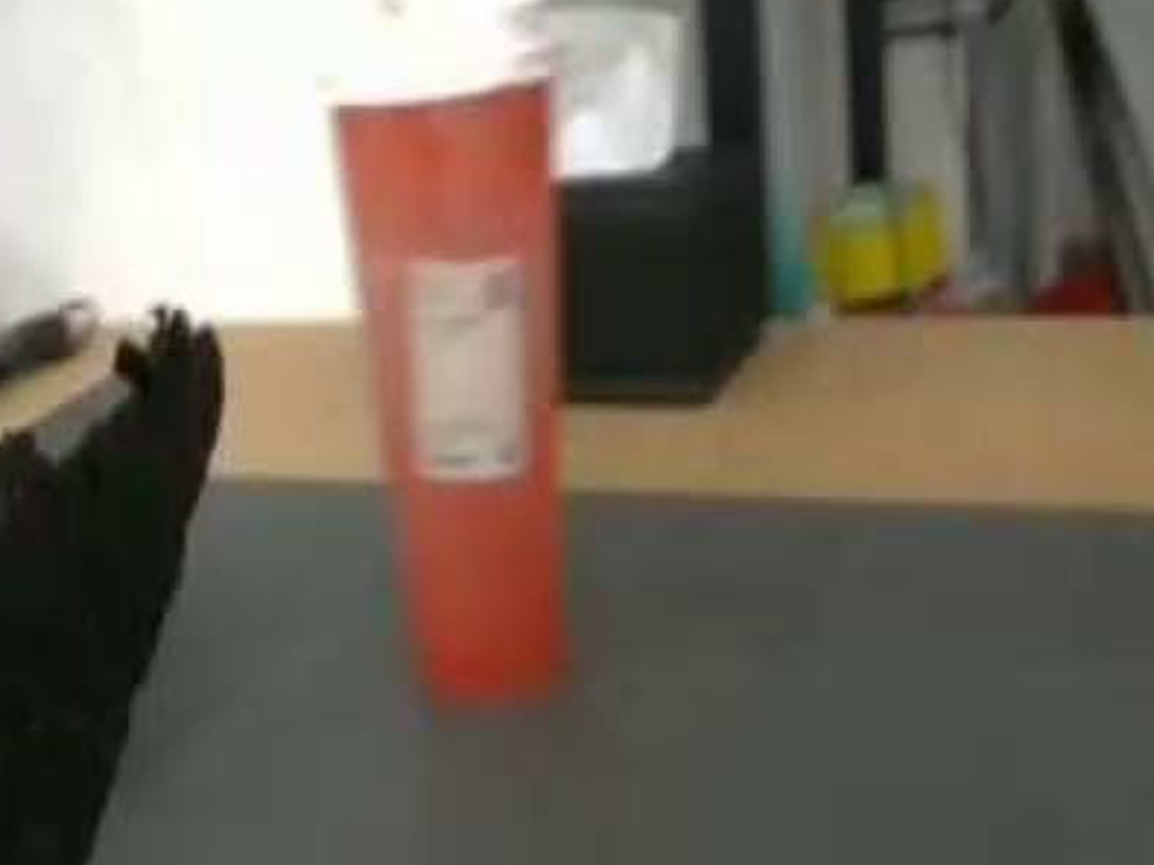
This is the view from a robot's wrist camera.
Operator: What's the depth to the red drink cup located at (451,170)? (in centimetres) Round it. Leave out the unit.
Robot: 47
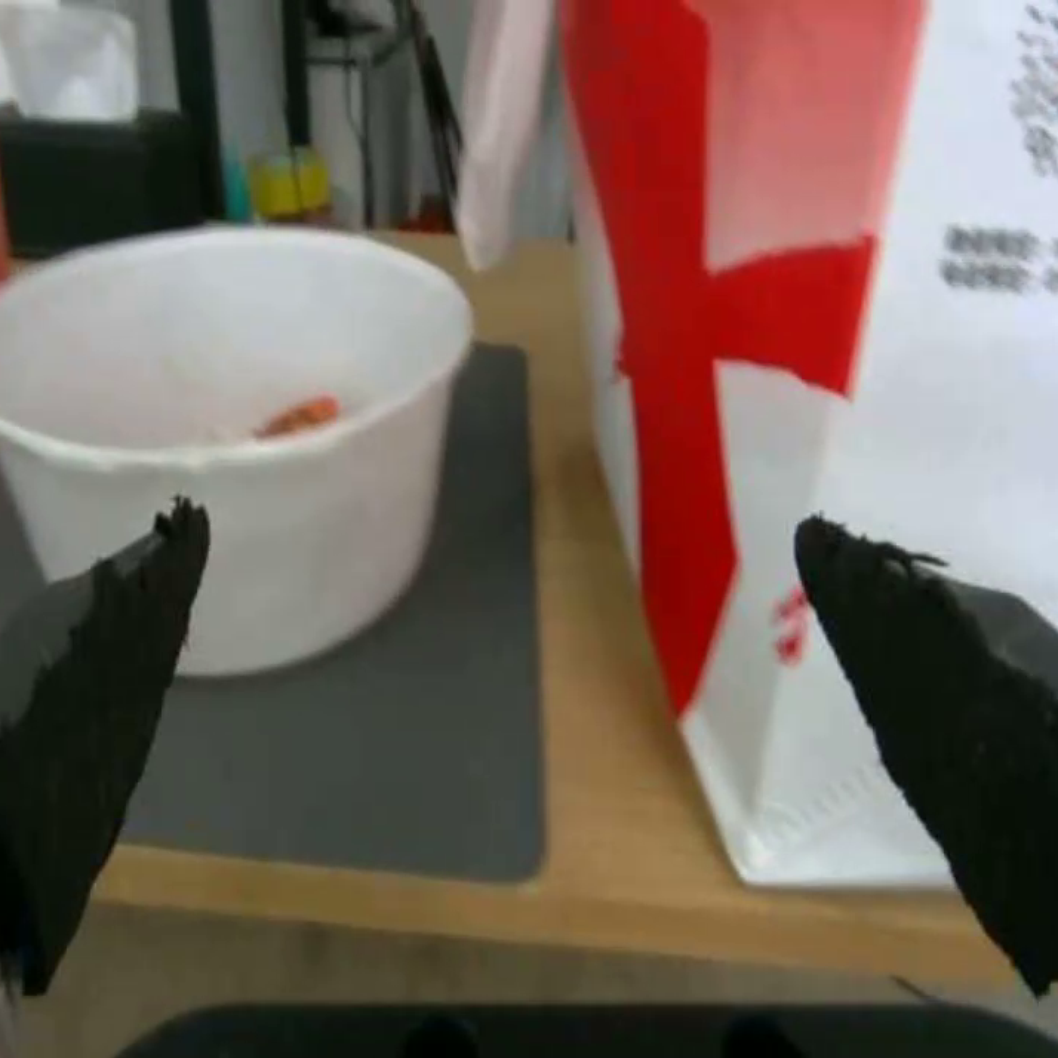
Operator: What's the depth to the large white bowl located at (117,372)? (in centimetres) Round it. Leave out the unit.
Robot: 40
